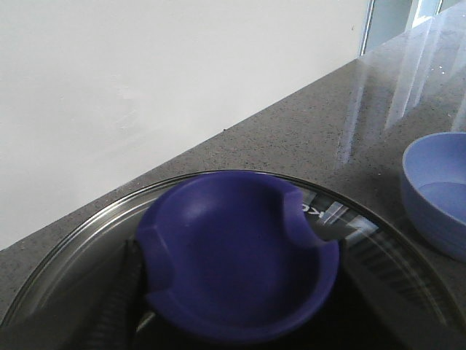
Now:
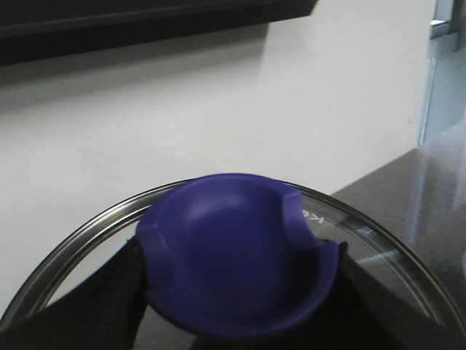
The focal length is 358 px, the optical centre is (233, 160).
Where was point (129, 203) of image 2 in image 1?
moved
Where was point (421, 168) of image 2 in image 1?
[361, 77]
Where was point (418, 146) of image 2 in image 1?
[359, 56]
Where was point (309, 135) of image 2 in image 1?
[242, 31]
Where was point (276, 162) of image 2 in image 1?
[204, 63]
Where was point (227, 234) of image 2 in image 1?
moved
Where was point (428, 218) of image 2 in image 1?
[366, 126]
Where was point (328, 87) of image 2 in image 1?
out of view
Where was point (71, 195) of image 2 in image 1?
out of view
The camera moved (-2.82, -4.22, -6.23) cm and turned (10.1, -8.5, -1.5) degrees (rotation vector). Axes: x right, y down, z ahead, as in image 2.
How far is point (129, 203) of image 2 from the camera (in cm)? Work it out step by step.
Match in image 1: it moved, so can't triangulate
Estimated depth ≈ 18.9 cm
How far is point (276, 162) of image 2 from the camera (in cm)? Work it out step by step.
Match in image 1: (204, 63)
Lens distortion: small
Without the rotation = (204, 63) rotated by (-10.1, 8.5, 1.5) degrees = (259, 128)
Disparity in y = 128 - 162 = -34 px
Pixels from centre = 128 - 160 = -32 px
Depth = (focal length × move down - pixels from centre × move ahead) / disparity = (358 × (-4.22) - (-32) × (-6.23)) / (-34) = (-1510.76 - 199.36) / (-34) = -1710.12 / (-34) = 50.3 cm
